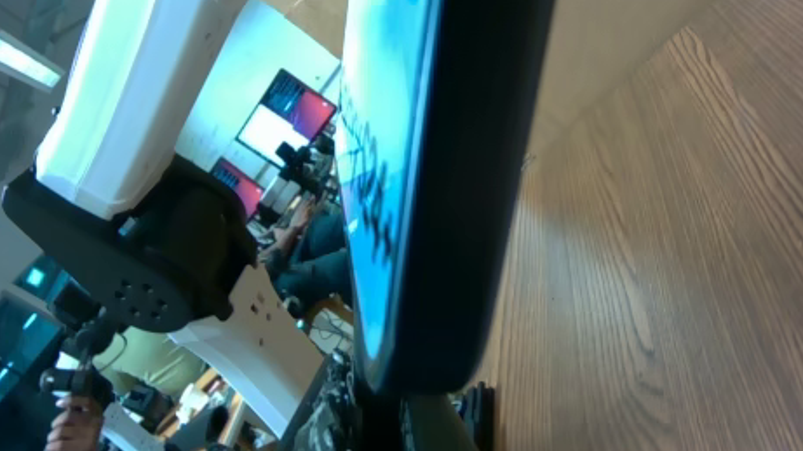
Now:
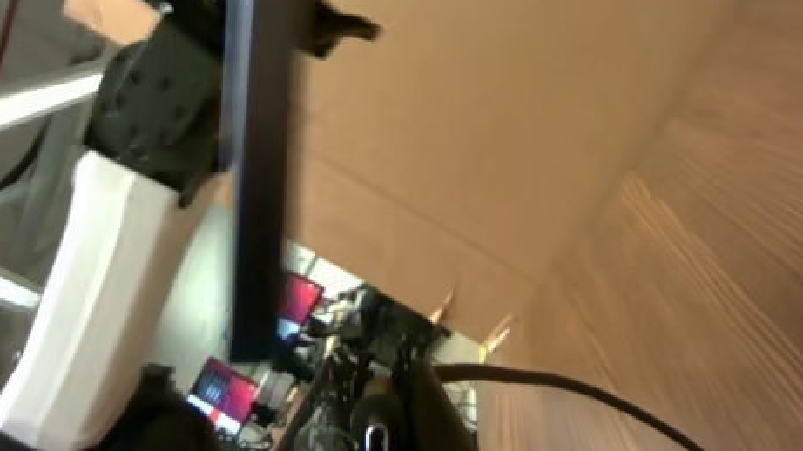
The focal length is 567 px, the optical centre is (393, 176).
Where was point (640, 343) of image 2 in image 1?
[658, 195]
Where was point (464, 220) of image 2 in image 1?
hidden
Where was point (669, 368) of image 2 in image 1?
[683, 220]
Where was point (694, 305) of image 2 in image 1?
[725, 166]
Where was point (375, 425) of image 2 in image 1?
on the gripper
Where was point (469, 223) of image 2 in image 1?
hidden
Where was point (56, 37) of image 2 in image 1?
out of view
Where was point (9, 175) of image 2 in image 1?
out of view
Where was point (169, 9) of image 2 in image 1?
out of view
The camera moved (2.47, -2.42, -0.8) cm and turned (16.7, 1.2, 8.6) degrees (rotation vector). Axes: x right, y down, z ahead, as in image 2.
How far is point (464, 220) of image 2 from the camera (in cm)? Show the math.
Same point in image 1: hidden, so can't triangulate
Depth by eye ≈ 88.3 cm
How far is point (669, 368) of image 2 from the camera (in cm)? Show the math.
Same point in image 1: (683, 220)
Lens distortion: small
Corrected for the turn = (683, 220) rotated by (-16.7, -1.2, -8.6) degrees = (700, 346)
Disparity in x = 700 − 669 = 31 px
Pixels from centre = 700 − 393 = 307 px
Depth = (focal length × move right − pixels from centre × move ahead) ÷ disparity = (567 × 2.47 − 307 × (-0.8)) ÷ 31 = (1400.49 − (-245.6)) ÷ 31 = 1646.09 ÷ 31 = 53.1 cm
